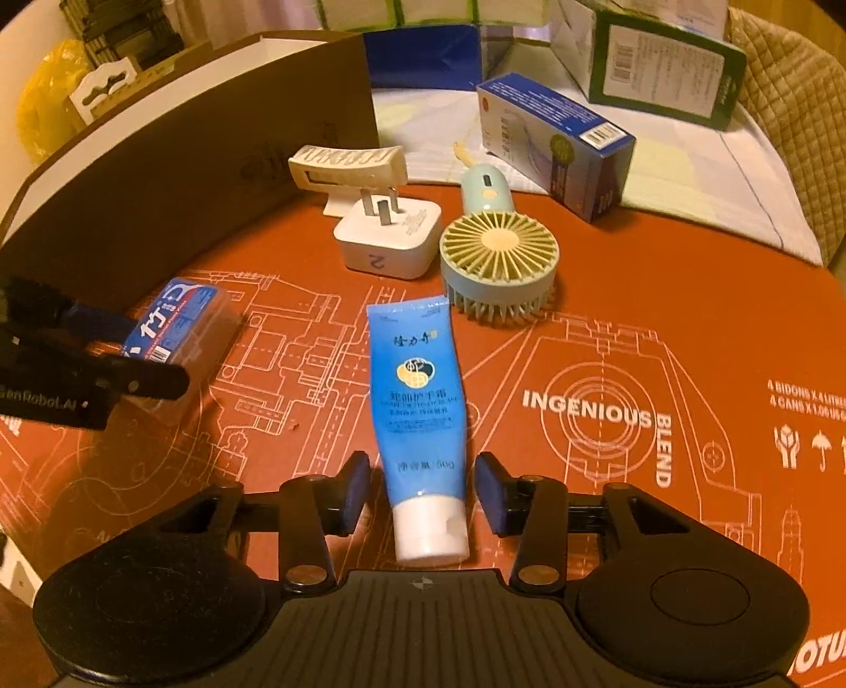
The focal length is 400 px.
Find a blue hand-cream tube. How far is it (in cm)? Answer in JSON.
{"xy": [418, 407], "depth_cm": 15.3}
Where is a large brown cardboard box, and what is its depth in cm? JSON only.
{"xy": [186, 163], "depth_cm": 20.9}
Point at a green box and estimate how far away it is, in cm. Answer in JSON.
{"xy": [633, 61], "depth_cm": 29.0}
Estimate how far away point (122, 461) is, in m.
0.18
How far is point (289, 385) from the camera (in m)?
0.20
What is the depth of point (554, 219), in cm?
25.1
